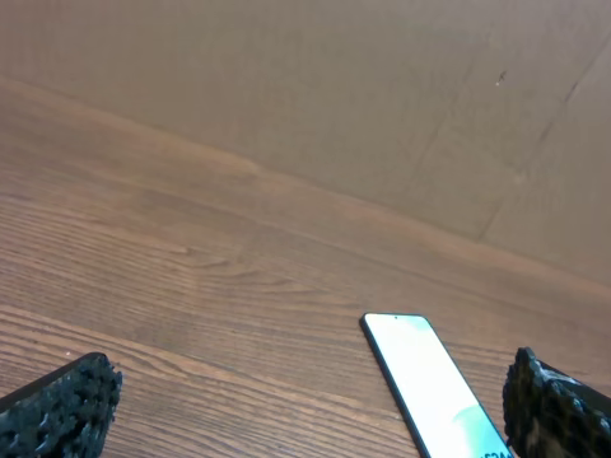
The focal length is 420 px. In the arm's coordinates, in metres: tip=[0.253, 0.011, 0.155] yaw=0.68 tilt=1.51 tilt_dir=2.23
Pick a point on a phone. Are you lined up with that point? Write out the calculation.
Phone: pixel (452, 430)
Where the gripper would land, going straight down: below the image
Gap right in the image: about 0.169 m
Gap up in the image: about 0.127 m
Image right, in the arm's axes = (cos(yaw), sin(yaw)) = (cos(0.68), sin(0.68)) = (0.778, 0.629)
Image up, in the arm's axes = (-sin(yaw), cos(yaw)) = (-0.629, 0.778)
Move = gap right * image right + gap up * image up = 0.169 * (0.778, 0.629) + 0.127 * (-0.629, 0.778) = (0.052, 0.205) m
Goal = tip + move = (0.253, 0.011) + (0.052, 0.205) = (0.305, 0.216) m
Distance to move = sqrt(0.052^2 + 0.205^2) = 0.211 m
Lined up (within 0.02 m)? 0.211 >= 0.02, so no
